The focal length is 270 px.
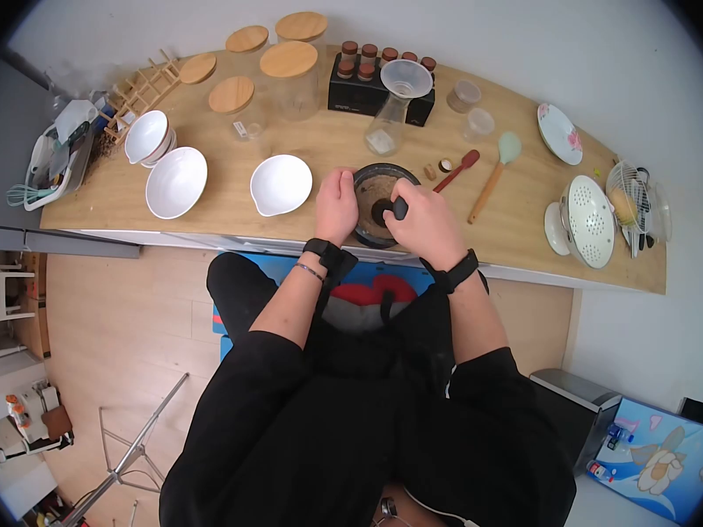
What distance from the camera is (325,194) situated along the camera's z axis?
1.316 feet

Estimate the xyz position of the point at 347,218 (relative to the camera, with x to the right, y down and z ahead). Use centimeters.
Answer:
(-0.6, -6.5, 38.6)

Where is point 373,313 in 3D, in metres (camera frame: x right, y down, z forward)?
(0.050, 0.113, 0.607)

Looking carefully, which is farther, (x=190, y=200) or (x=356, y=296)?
(x=356, y=296)

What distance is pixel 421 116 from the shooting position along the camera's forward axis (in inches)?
19.66

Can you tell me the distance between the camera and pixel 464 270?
319 millimetres

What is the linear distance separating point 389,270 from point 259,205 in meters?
0.747

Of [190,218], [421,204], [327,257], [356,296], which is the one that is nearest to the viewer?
[421,204]

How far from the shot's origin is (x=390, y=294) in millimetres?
638

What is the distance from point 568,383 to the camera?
50.46 inches

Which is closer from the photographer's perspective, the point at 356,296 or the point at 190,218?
the point at 190,218

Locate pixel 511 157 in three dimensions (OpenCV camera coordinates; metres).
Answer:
(0.396, -0.268, 0.548)

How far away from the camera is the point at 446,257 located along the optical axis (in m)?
0.322

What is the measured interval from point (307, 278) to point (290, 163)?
227 mm

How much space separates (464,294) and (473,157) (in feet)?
1.228

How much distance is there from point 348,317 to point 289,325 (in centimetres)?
25.0

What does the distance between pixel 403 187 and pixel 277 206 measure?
8.97 inches

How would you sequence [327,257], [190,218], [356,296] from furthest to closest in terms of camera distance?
[356,296]
[190,218]
[327,257]

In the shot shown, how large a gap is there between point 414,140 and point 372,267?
634 millimetres

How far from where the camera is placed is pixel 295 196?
1.493 ft

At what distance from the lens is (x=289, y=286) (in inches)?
14.24

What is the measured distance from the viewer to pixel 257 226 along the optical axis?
49.4 centimetres

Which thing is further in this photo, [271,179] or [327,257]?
[271,179]
